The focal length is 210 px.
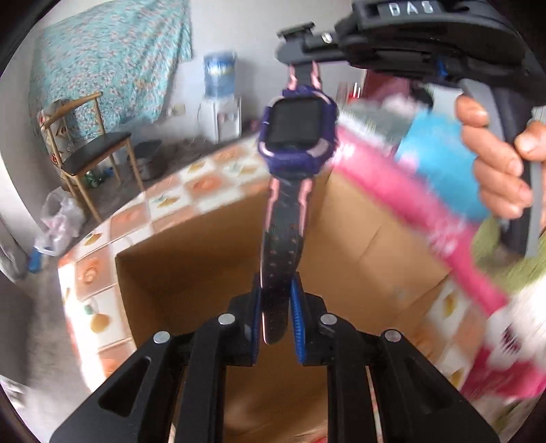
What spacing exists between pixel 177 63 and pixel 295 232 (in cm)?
174.6

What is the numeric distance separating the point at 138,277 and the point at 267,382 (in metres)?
0.193

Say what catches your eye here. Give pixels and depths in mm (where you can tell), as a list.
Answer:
- watch (293, 136)
- open cardboard box (358, 239): 301 mm

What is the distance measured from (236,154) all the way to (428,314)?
0.549m

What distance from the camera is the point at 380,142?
0.546 meters

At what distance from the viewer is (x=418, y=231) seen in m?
0.379

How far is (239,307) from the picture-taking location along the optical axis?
0.090 meters

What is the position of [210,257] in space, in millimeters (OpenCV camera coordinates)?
(-79, 34, 255)

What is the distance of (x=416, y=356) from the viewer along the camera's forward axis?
51mm

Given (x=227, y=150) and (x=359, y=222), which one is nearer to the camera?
(x=359, y=222)

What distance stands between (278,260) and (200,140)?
1779 mm

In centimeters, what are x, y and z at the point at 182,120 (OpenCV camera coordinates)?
(-73.9, -89.9, 143.6)

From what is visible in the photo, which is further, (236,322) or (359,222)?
(359,222)

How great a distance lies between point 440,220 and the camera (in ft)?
1.157

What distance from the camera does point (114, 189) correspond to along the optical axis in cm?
112.3

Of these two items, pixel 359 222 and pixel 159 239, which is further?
pixel 359 222

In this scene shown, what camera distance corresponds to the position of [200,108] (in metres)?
1.444

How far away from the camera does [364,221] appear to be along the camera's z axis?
27.6 cm
